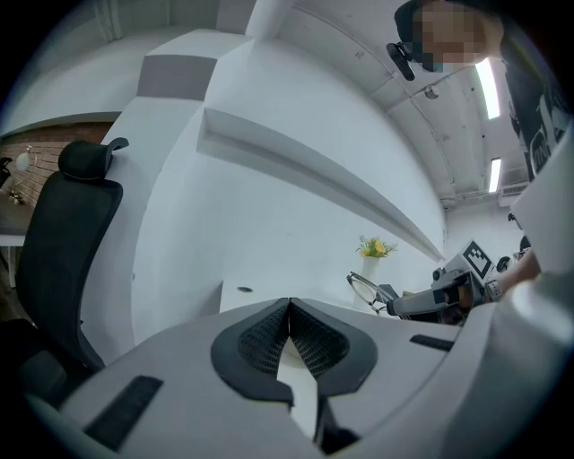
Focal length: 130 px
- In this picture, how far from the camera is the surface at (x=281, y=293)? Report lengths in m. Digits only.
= 0.594
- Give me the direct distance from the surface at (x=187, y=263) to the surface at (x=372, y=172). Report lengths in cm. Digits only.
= 128.2
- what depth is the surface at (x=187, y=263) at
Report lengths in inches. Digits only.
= 20.4
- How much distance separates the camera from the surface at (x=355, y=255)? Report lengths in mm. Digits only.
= 945
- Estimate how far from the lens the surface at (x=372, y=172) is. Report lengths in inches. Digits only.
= 34.4
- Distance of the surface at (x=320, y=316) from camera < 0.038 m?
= No
